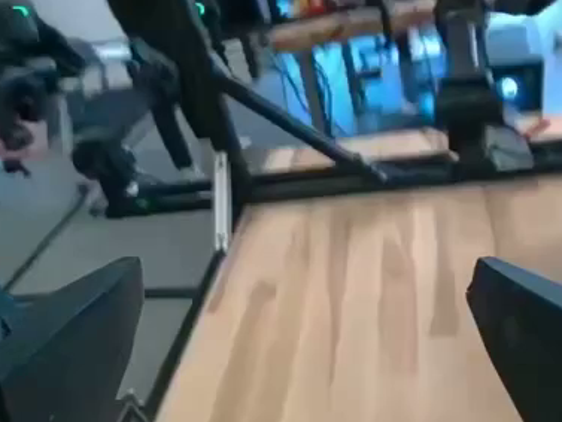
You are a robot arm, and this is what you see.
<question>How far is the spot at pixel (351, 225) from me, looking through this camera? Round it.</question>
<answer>0.71 m</answer>
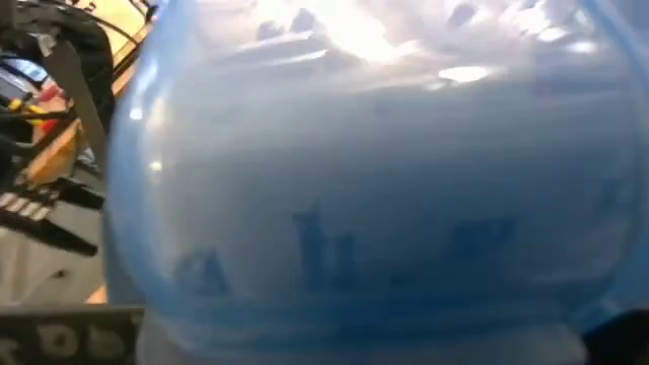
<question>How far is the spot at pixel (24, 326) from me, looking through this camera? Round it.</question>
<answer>0.03 m</answer>
